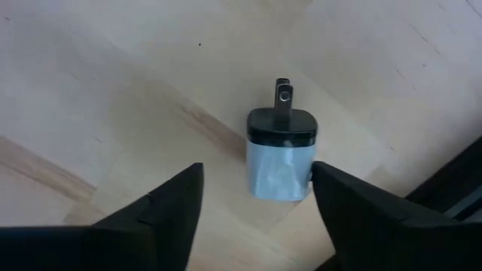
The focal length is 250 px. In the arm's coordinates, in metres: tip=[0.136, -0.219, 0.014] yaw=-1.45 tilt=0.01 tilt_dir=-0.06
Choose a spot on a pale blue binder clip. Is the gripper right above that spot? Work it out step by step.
Pale blue binder clip: pixel (280, 156)
Spot straight below the gripper: (264, 177)
Offset right in the image ≈ 0.006 m
Offset up in the image ≈ 0.010 m
Image right, in the arm's axes = (cos(yaw), sin(yaw)) = (cos(-1.45), sin(-1.45)) = (0.121, -0.993)
Image up, in the arm's axes = (-sin(yaw), cos(yaw)) = (0.993, 0.121)
Move = offset right * image right + offset up * image up = 0.006 * (0.121, -0.993) + 0.010 * (0.993, 0.121) = (0.011, -0.005) m
New position = tip + move = (0.136, -0.219) + (0.011, -0.005) = (0.147, -0.224) m
Length of the move = sqrt(0.011^2 + (-0.005)^2) = 0.012 m
Lined up (within 0.02 m)? 0.012 < 0.02, so yes
